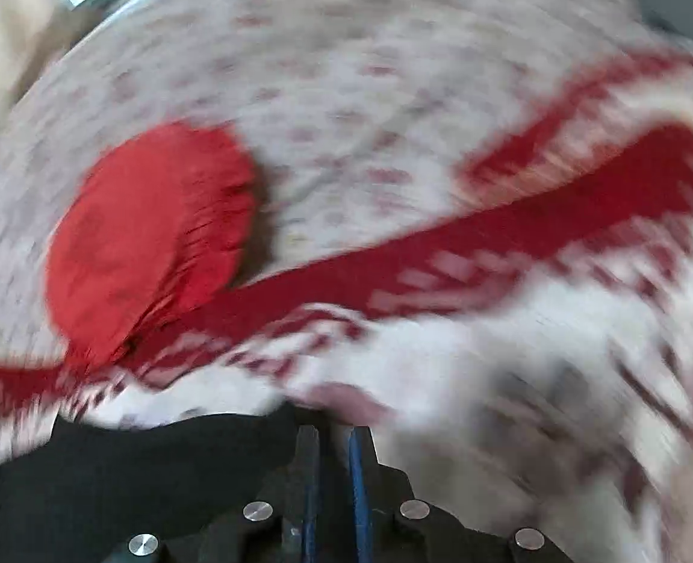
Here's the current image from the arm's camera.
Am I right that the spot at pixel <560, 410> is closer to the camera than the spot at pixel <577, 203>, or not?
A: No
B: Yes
B

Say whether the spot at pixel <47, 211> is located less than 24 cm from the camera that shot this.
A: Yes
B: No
B

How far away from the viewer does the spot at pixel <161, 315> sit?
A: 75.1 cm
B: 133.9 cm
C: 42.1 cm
C

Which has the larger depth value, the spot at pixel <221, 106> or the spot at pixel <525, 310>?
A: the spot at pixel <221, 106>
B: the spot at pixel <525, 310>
A

